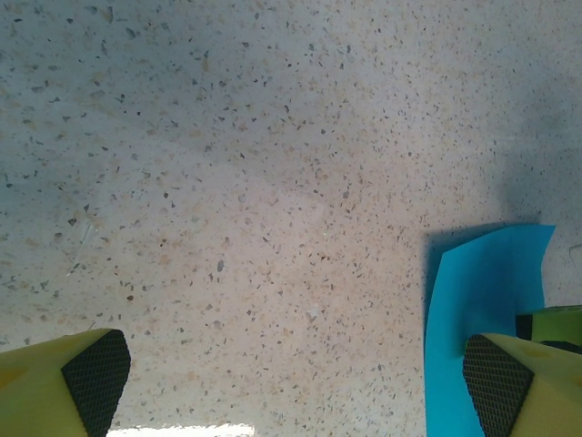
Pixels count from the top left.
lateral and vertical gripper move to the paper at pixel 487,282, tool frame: right: 164mm; down: 113mm
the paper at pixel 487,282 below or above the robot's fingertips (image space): above
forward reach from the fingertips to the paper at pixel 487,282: 178mm
